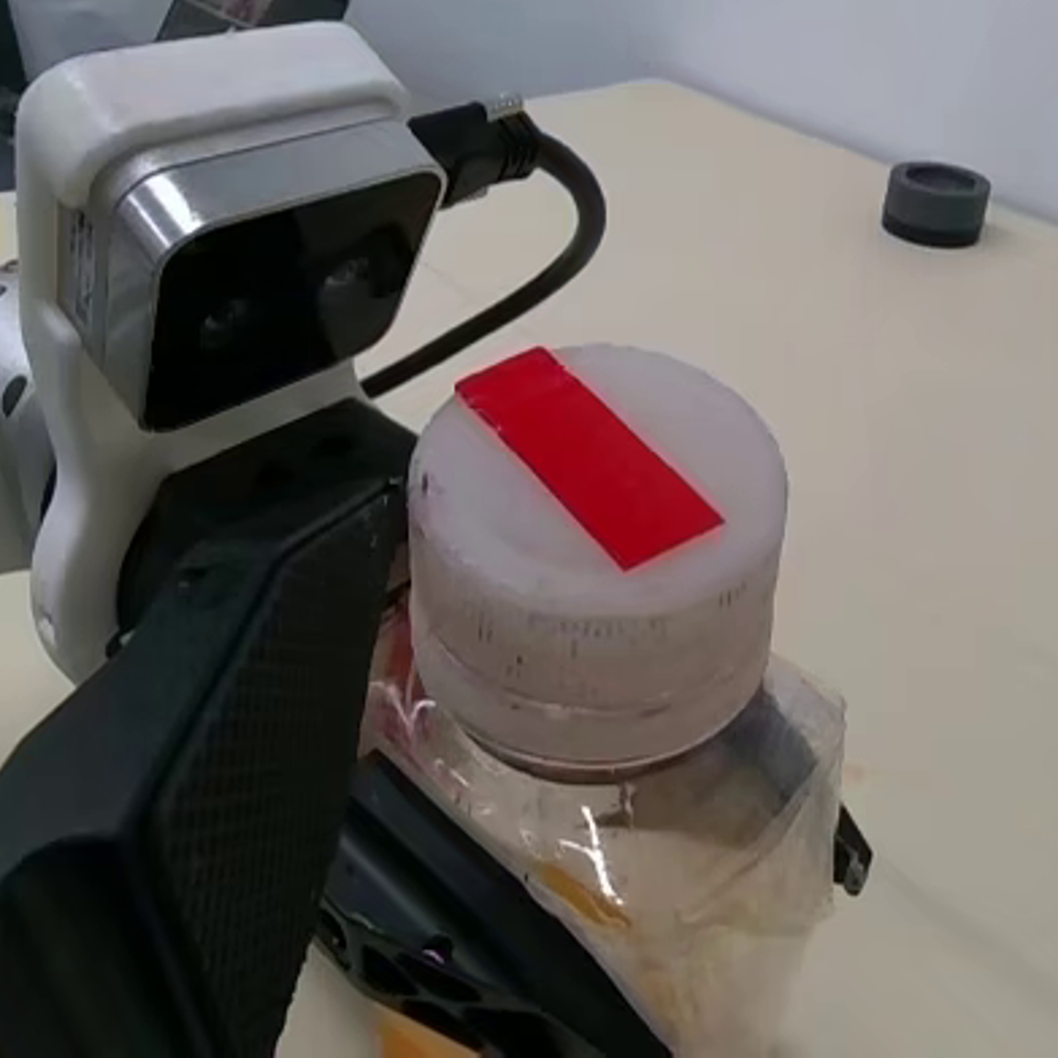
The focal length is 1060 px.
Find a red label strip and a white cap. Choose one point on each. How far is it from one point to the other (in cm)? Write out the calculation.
Red label strip: at (626, 496), depth ≈ 10.5 cm
White cap: at (577, 664), depth ≈ 9.8 cm
Offset across the image ≈ 1.6 cm
Depth offset = 10.5 − 9.8 = 0.7 cm
Distance = √(offset across the image² + depth offset²) = √(1.6² + 0.7²) = 1.7 cm
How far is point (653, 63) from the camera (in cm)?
91.6
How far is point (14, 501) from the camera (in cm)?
20.2
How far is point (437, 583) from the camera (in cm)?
10.3
